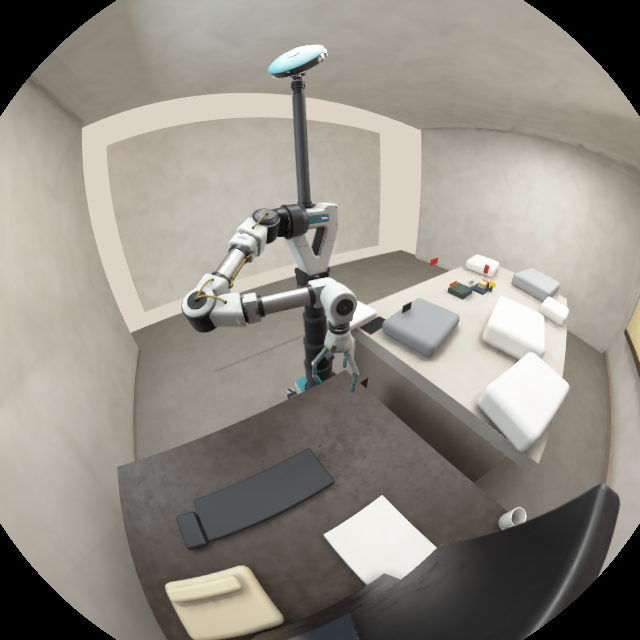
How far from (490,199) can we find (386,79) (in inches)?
105.75

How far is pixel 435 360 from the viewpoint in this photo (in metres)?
1.004

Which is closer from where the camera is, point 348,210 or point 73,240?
point 73,240

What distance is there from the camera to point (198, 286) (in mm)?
553

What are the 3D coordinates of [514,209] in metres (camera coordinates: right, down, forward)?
(3.260, -1.852, 2.520)

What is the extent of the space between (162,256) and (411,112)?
4.778m

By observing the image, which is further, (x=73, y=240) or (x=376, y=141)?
(x=376, y=141)

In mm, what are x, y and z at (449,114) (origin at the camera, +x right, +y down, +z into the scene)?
(2034, -3228, 2123)

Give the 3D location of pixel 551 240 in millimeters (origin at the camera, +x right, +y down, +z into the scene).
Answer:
(3695, -1269, 2132)

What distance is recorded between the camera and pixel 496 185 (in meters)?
2.607

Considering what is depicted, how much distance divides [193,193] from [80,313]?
266.3 cm

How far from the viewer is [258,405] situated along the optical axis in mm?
1760

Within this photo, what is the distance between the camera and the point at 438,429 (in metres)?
0.922

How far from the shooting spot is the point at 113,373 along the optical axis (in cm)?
146.4

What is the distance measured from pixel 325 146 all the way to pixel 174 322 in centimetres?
424.5

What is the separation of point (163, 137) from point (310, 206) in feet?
11.816

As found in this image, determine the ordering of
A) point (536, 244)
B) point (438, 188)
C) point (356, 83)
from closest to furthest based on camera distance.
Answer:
point (356, 83) → point (536, 244) → point (438, 188)

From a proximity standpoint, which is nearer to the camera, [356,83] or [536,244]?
[356,83]

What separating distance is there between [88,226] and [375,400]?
302.4 cm

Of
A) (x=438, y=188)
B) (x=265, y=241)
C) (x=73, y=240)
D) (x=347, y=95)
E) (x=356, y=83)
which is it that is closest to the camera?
(x=265, y=241)

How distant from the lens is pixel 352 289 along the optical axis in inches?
137.33

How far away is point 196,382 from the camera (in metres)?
1.959

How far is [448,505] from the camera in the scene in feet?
1.551
